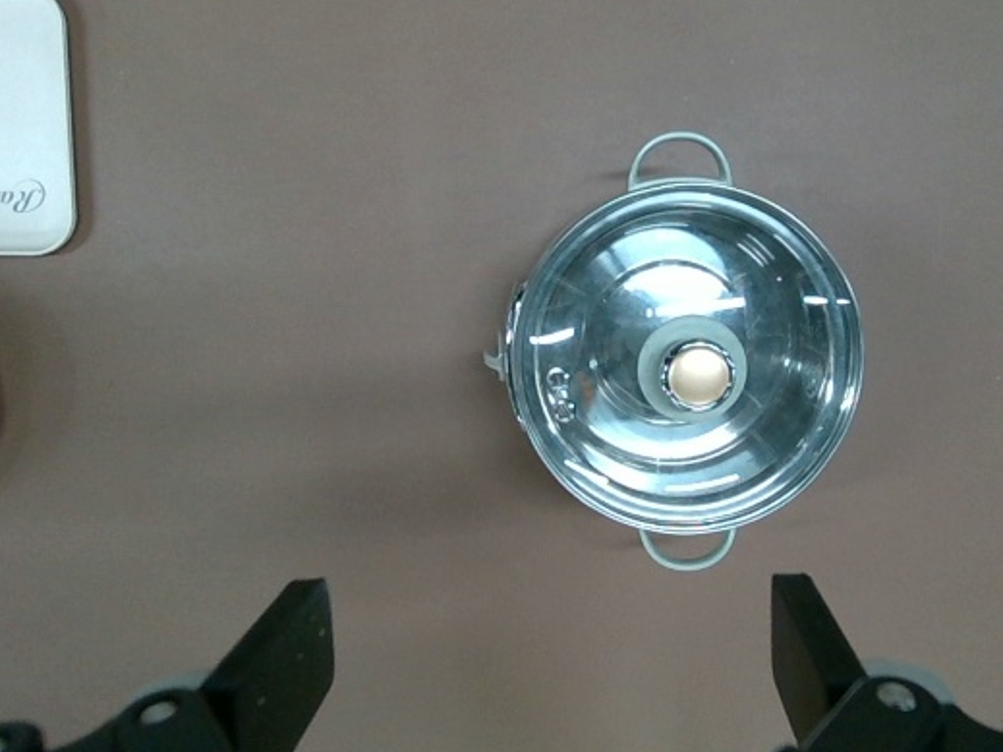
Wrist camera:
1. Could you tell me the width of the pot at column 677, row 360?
0.256 m.
